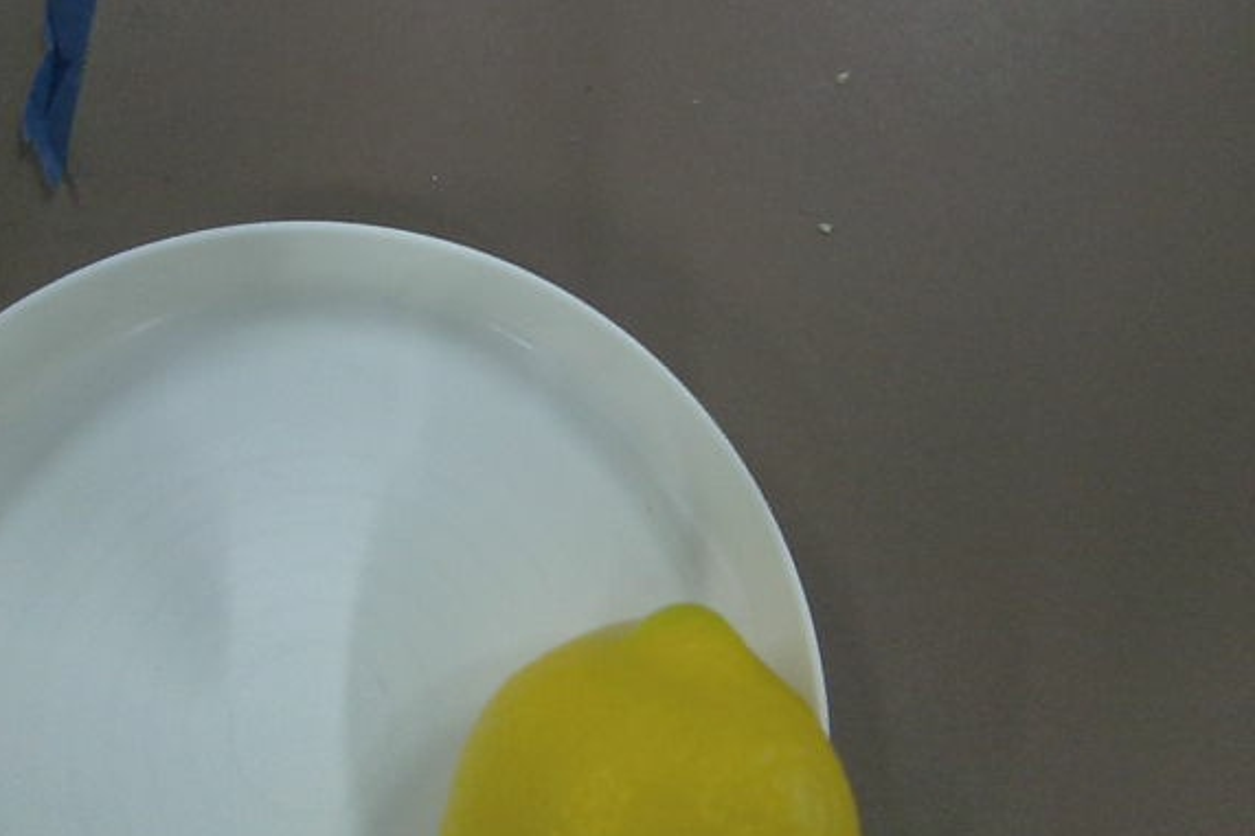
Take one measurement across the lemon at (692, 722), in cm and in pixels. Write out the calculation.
True size ≈ 5.9 cm
Opposite edges: (479, 722), (819, 722)
Size in pixels = 819 - 479 = 340 px
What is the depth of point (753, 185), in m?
0.206
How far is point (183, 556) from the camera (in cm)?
19.0
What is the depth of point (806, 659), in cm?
18.5
